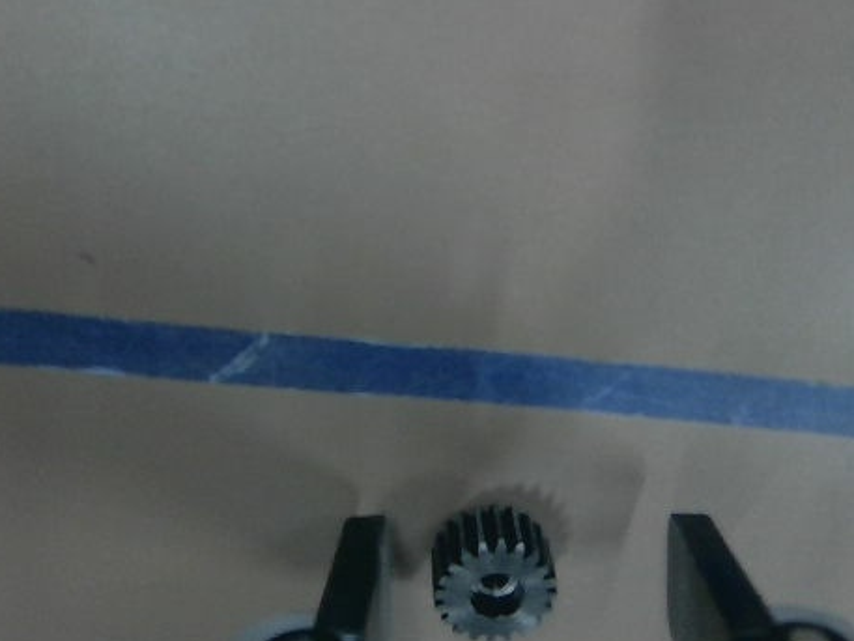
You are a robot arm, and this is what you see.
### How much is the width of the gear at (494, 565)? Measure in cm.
About 2.1 cm

